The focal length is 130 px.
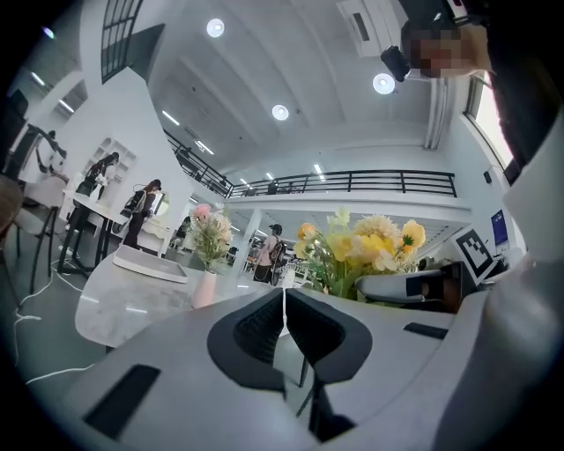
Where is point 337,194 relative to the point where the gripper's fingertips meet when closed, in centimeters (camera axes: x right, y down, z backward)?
(123.1, -74.3, -271.4)

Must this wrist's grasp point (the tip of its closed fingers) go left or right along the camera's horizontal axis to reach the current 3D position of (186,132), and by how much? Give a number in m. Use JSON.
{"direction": "left", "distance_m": 3.978}

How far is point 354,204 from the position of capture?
257.5cm

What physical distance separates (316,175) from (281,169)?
191.6 centimetres

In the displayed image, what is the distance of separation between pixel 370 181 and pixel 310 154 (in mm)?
2326

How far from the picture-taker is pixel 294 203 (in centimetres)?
331.7

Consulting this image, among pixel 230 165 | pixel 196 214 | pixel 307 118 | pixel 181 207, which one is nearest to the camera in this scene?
pixel 196 214

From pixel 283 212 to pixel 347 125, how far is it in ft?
11.251

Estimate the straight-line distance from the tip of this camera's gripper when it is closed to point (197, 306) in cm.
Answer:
37.5

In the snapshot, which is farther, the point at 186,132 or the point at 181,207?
the point at 186,132

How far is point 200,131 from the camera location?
4328mm

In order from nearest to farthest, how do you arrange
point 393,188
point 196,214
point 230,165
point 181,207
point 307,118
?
1. point 196,214
2. point 393,188
3. point 181,207
4. point 307,118
5. point 230,165

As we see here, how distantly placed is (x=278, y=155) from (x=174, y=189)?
3.729 m

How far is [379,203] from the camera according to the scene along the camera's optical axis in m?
2.317

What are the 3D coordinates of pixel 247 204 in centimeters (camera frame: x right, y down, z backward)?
(-115.5, -65.3, -421.4)

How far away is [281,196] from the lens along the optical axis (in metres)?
3.527

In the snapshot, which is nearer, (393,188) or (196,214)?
(196,214)

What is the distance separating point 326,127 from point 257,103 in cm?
235.3

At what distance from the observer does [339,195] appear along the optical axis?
2782 mm

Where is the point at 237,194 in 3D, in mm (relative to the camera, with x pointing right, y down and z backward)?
(-1886, -1280, -5312)

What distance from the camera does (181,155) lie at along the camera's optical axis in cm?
363.6

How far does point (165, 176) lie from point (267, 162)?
12.100 feet

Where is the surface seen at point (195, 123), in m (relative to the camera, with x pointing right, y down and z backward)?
(-3.471, -4.021, -3.952)

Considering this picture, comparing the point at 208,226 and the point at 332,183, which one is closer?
the point at 208,226

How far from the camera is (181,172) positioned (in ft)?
9.224

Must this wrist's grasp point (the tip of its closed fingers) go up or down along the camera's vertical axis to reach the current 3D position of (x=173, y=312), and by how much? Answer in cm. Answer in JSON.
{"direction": "down", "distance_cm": 16.2}

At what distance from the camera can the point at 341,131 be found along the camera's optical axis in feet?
11.445
